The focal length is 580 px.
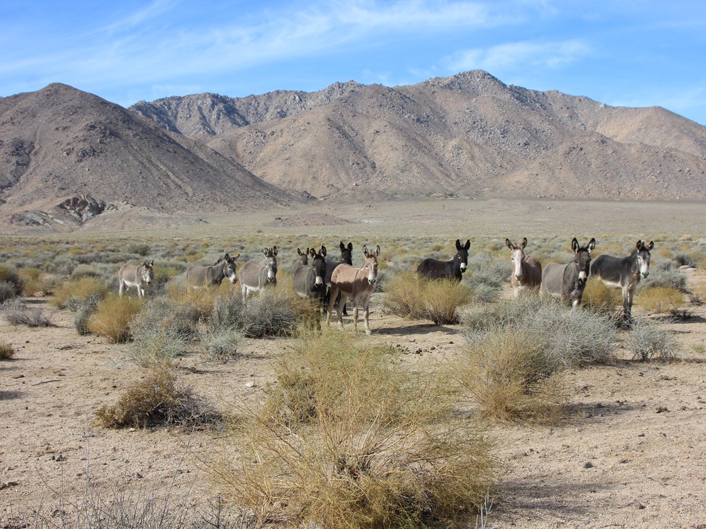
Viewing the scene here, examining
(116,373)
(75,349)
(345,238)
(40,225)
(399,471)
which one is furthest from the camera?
(40,225)

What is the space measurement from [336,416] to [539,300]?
802 centimetres

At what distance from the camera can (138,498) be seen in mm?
4339

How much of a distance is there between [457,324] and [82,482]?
9.65 m

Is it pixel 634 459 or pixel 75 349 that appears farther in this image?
pixel 75 349

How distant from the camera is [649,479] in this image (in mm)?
5098

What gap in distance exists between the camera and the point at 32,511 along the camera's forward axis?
461 centimetres

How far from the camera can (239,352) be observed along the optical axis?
1058 centimetres

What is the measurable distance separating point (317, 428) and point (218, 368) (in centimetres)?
508

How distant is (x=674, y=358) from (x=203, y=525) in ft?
28.0

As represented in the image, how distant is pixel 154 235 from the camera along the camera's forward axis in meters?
61.2

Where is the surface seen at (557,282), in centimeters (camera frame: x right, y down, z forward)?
(451, 39, 1274)

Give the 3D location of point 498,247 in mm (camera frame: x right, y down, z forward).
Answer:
(9208, -1078, 36539)

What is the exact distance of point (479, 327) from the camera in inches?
420

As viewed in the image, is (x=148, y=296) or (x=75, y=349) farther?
(x=148, y=296)

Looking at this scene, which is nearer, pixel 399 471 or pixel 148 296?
pixel 399 471

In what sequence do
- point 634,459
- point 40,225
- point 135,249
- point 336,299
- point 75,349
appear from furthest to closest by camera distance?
point 40,225
point 135,249
point 336,299
point 75,349
point 634,459

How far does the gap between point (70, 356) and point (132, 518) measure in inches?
306

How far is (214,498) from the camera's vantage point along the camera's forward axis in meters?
4.55

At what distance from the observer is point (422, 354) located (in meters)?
10.3

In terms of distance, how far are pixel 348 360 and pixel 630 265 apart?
33.8 feet

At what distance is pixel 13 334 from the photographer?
12375 mm

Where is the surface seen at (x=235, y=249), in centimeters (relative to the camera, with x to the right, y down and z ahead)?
(-754, -98, 3691)
